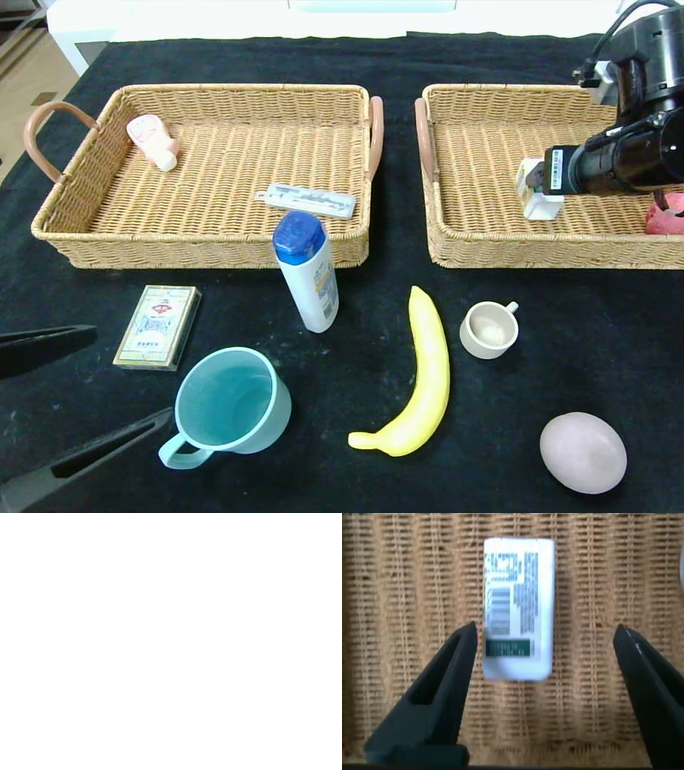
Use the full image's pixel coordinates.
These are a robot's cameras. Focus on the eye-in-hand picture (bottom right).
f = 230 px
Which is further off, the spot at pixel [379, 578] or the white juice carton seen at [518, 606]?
the spot at pixel [379, 578]

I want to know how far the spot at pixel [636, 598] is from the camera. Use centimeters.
17.4 cm

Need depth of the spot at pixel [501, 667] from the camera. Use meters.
0.133 m

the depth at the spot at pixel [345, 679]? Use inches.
7.2 in

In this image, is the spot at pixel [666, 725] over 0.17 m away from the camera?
no

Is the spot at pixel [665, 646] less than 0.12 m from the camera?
no

